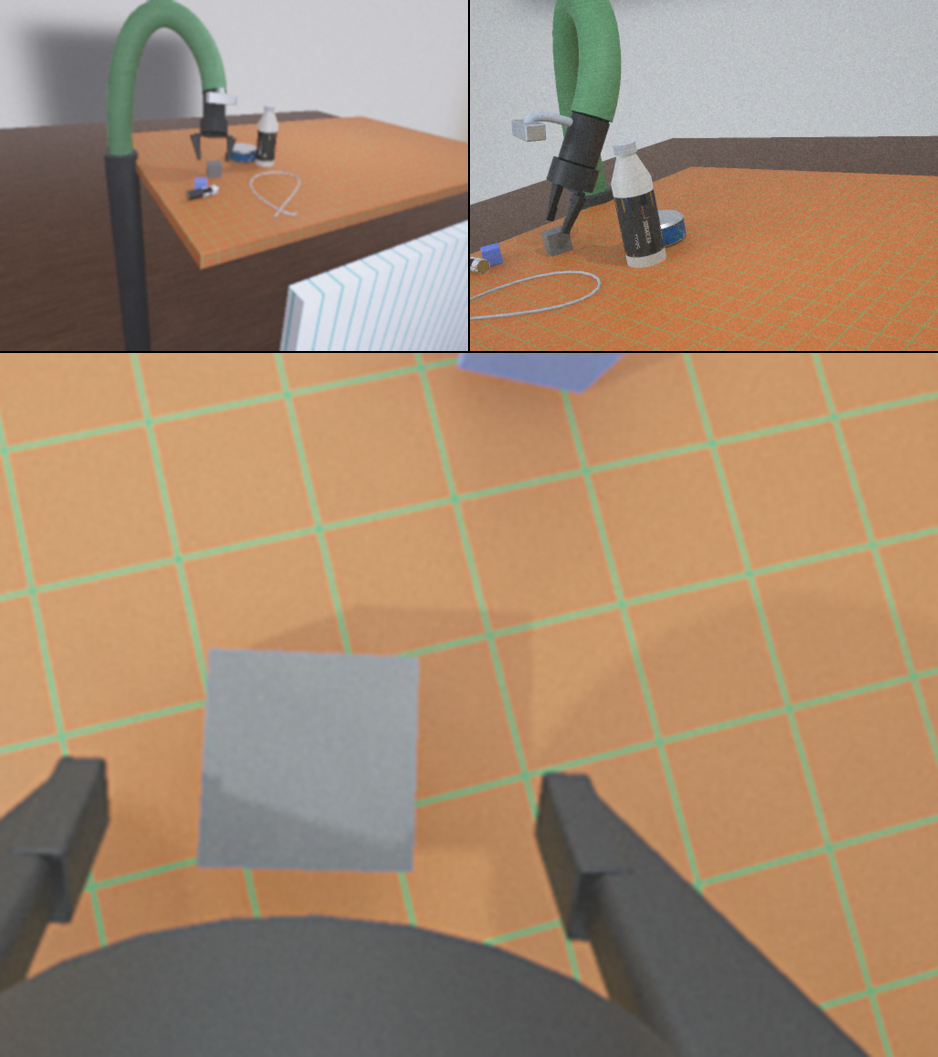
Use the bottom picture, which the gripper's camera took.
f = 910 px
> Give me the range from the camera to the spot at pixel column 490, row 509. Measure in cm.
18.3 cm
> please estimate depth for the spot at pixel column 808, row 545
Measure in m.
0.200 m
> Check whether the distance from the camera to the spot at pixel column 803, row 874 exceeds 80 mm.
yes
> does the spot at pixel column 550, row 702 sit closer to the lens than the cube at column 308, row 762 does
no
